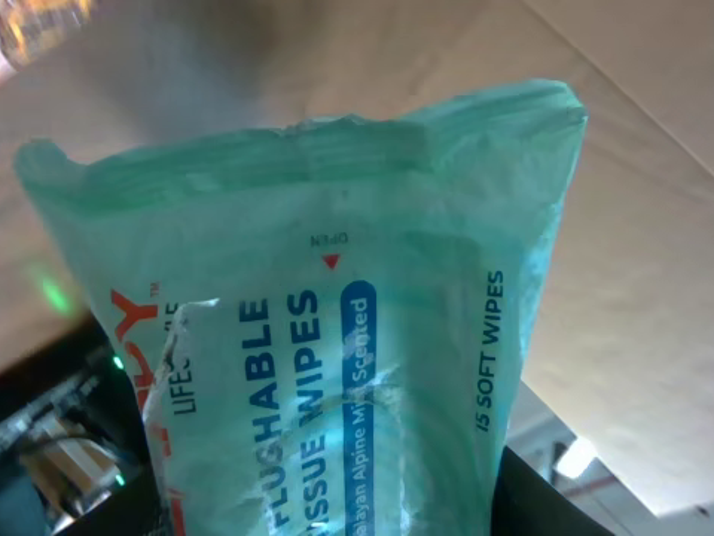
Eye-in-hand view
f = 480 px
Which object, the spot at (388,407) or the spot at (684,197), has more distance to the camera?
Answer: spot at (684,197)
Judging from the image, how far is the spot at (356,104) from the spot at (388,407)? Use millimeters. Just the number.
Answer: 500
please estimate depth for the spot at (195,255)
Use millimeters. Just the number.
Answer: 62
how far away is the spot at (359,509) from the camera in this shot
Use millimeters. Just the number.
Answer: 69
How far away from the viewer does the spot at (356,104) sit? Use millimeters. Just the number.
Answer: 528
